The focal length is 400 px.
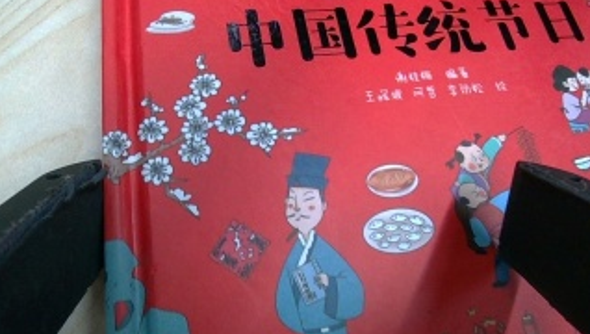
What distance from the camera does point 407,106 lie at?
10.0cm

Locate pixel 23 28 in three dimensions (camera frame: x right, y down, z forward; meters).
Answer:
(-0.077, -0.039, 0.107)

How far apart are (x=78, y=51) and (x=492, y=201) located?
0.11 meters

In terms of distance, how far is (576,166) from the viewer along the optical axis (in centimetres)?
10.1

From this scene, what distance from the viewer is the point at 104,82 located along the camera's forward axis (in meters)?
0.10

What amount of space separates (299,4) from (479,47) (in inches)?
1.94

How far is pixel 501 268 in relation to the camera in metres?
0.09

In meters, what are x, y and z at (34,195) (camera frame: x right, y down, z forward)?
(-0.044, 0.005, 0.065)

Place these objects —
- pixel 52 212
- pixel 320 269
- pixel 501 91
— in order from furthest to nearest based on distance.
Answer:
pixel 501 91, pixel 320 269, pixel 52 212

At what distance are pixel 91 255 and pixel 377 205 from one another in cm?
6.0

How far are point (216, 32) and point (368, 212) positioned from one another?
5.7 cm

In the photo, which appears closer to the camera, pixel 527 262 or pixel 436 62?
pixel 527 262

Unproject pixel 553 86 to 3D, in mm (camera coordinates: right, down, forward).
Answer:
(67, -21, 108)

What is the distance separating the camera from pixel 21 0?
0.359 feet

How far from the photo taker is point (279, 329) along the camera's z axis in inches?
3.16

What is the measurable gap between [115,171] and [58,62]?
0.04 m

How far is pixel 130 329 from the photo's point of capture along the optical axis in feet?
0.25

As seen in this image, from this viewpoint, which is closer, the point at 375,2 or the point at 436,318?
the point at 436,318

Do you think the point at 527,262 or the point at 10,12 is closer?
the point at 527,262

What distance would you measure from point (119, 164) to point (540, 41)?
0.11 meters

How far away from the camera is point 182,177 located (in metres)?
0.09

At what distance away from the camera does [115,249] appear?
0.264ft

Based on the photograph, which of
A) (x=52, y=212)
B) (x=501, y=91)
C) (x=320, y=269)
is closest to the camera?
(x=52, y=212)
